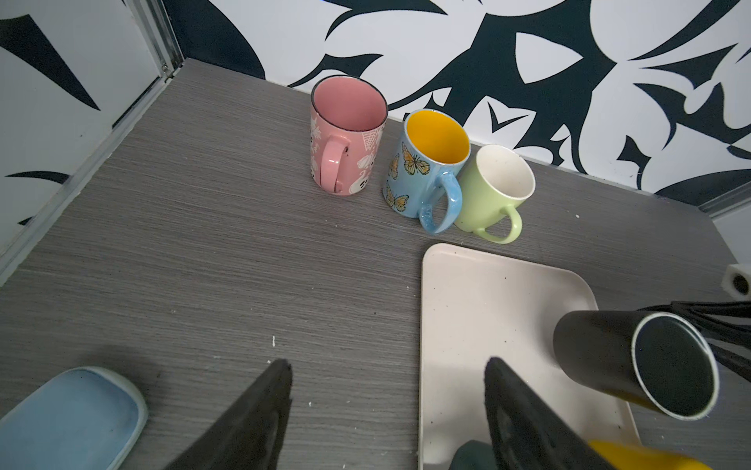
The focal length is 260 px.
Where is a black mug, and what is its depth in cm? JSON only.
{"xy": [629, 349], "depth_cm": 23.7}
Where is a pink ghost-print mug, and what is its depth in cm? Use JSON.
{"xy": [348, 105], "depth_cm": 33.3}
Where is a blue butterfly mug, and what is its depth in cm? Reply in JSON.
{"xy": [428, 160], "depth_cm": 29.0}
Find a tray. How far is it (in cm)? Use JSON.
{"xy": [496, 300], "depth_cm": 35.7}
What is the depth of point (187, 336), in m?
0.256
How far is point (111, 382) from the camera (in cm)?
20.4
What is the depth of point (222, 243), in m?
0.305
